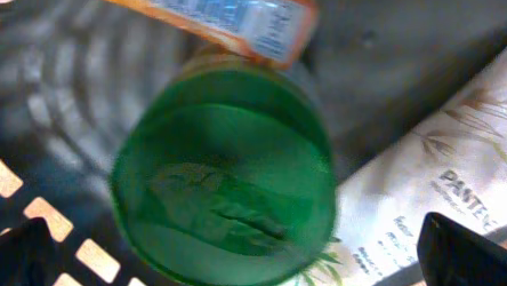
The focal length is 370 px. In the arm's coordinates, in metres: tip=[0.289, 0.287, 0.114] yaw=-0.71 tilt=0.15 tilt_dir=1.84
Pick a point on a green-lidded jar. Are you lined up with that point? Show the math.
Green-lidded jar: pixel (223, 183)
Where the gripper would land: (239, 214)
Gap right in the picture ≈ -0.004 m
Gap up in the picture ≈ 0.010 m
Picture right, in the arm's axes = (cos(yaw), sin(yaw)) = (cos(-0.71), sin(-0.71)) = (0.758, -0.652)
Picture up, in the arm's axes = (-sin(yaw), cos(yaw)) = (0.652, 0.758)
Move = gap right × picture right + gap up × picture up = -0.004 × (0.758, -0.652) + 0.010 × (0.652, 0.758) = (0.003, 0.010) m
Goal = tip + move = (0.289, 0.287) + (0.003, 0.010) = (0.292, 0.297) m
Length of the move = √(0.003² + 0.010²) = 0.010 m
Lined up (within 0.02 m)? 0.010 < 0.02, so yes
